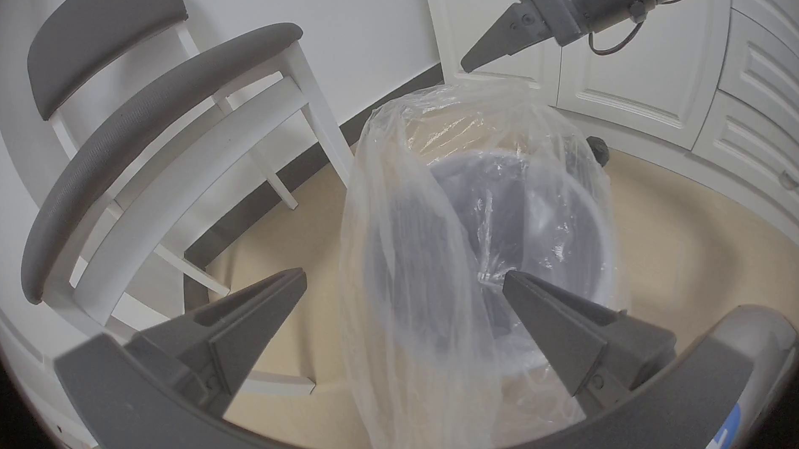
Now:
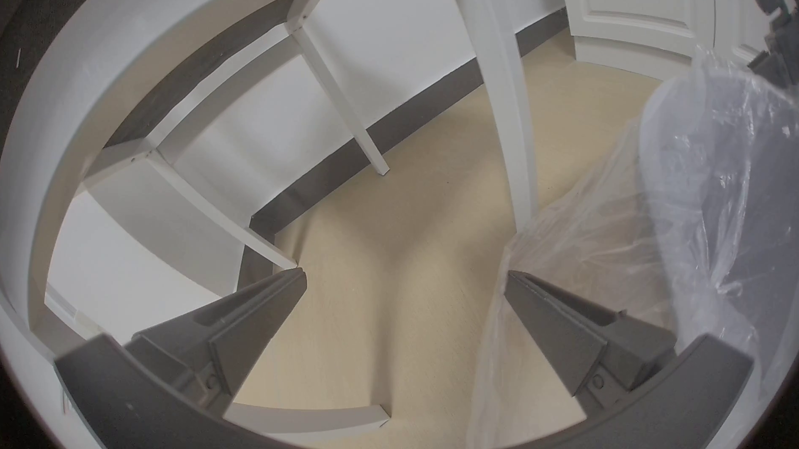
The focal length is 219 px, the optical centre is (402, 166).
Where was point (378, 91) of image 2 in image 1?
[285, 140]
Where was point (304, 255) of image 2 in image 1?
[235, 279]
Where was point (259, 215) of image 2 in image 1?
[191, 250]
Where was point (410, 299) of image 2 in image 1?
[316, 300]
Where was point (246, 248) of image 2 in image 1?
[186, 277]
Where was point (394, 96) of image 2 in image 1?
[299, 144]
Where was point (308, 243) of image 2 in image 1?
[236, 270]
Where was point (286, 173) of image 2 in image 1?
[212, 212]
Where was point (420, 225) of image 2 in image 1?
[320, 247]
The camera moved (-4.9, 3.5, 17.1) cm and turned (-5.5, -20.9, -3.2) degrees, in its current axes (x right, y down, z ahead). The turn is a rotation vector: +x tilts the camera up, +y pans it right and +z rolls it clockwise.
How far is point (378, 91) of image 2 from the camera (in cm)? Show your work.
Same point in image 1: (285, 140)
Lens distortion: too large to triangulate
Depth by eye ≈ 55.8 cm
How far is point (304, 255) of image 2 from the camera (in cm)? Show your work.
Same point in image 1: (235, 279)
Lens distortion: too large to triangulate
Depth by eye ≈ 46.8 cm
